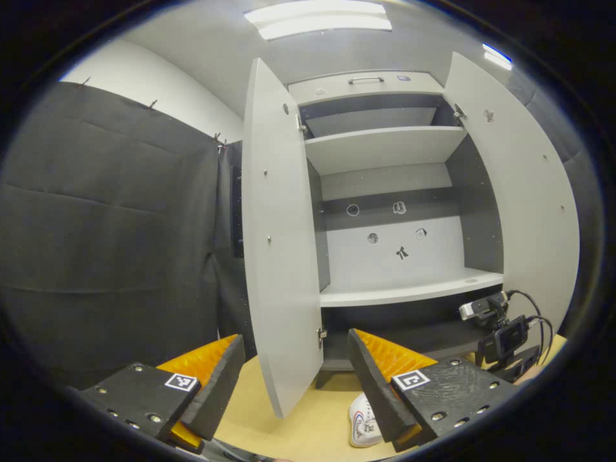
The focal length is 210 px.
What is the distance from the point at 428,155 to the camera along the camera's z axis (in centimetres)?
55.6

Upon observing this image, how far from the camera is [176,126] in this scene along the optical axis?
0.976m

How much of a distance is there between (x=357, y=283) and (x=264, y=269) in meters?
0.484

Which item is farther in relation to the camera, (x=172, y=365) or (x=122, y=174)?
(x=122, y=174)

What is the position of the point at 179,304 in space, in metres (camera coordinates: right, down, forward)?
(-0.600, 0.397, 0.771)

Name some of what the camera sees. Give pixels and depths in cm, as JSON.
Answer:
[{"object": "cabinet", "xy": [405, 292], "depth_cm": 41.2}]

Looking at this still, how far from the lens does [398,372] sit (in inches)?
3.16

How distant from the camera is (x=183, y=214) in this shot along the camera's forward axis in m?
0.904

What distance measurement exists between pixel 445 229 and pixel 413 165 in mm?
279

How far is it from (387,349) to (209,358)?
11.8 centimetres

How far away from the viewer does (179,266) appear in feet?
2.677

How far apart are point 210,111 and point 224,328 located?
2609mm

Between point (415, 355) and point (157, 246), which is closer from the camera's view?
point (415, 355)

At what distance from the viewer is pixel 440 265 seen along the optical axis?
1.899 ft

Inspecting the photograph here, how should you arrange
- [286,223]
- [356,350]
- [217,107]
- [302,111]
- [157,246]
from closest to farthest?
[356,350] < [286,223] < [302,111] < [157,246] < [217,107]

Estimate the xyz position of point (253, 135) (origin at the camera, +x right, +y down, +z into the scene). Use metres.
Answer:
(-0.073, -0.153, 0.252)

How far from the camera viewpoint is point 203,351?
10.4 cm

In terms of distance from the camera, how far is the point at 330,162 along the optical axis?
63.1cm
